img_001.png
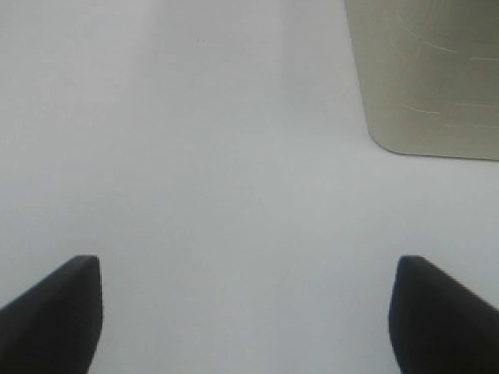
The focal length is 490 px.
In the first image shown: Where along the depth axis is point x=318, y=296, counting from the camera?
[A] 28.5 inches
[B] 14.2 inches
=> B
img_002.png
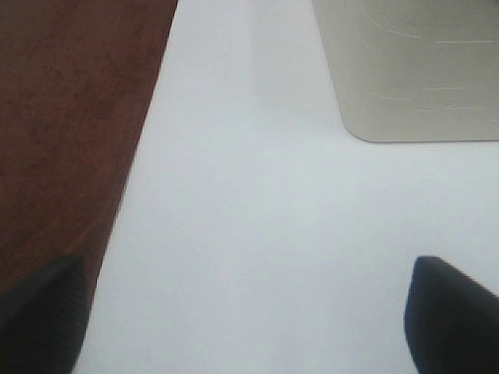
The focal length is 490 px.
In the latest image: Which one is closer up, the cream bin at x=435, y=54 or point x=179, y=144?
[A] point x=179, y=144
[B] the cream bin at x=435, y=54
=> B
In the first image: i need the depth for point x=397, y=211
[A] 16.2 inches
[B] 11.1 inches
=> A
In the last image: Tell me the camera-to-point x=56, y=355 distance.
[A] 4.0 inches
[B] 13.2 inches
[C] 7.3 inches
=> A
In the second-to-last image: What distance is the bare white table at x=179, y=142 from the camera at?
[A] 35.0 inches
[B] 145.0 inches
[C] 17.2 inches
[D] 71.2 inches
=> C
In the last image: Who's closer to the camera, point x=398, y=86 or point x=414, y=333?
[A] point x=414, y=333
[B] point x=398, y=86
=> A
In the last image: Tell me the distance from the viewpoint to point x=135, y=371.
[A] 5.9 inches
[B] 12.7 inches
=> B
